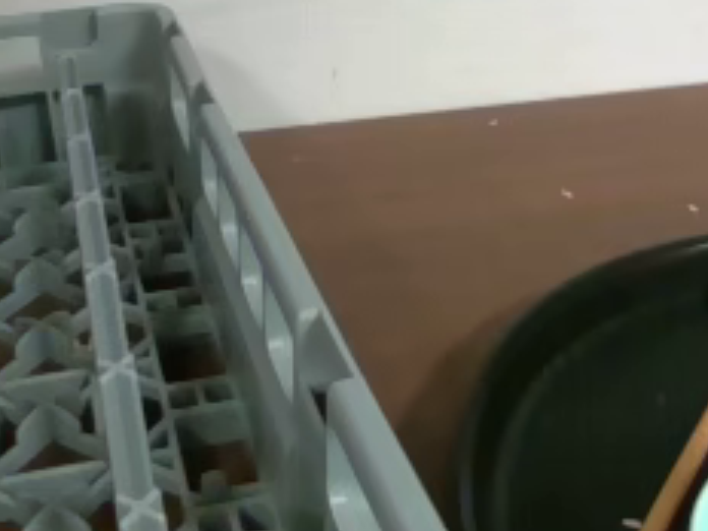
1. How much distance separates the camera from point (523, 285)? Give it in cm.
47.6
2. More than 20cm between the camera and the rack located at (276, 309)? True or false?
True.
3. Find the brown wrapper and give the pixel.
Not in the image.
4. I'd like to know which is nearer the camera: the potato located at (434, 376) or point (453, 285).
Not in the image.
